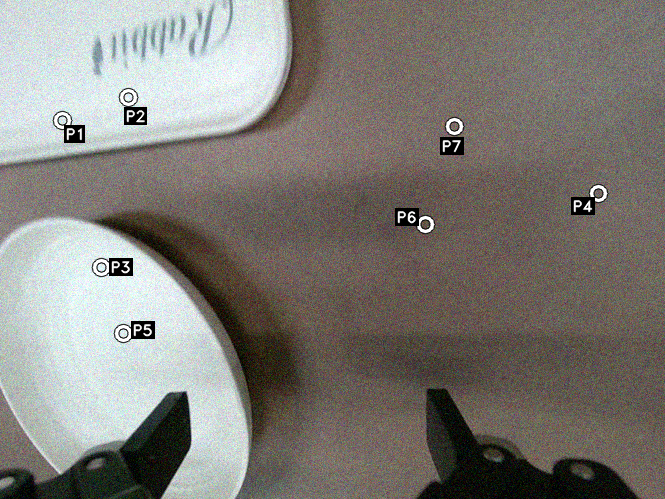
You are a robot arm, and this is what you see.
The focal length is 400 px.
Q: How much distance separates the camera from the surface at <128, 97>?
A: Its depth is about 18.9 cm.
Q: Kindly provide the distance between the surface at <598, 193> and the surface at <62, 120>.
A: Roughly 24.8 cm in a straight line.
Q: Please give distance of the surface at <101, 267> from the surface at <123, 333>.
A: Close to 4.4 cm.
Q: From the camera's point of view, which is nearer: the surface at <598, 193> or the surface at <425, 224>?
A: The surface at <598, 193> is closer to the camera.
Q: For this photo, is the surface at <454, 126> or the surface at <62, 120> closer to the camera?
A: That's the surface at <454, 126>.
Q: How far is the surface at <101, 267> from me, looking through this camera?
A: 23.5 cm or so.
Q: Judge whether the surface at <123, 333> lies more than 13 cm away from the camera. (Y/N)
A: Y
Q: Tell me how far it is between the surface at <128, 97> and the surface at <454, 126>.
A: approx 15.0 cm
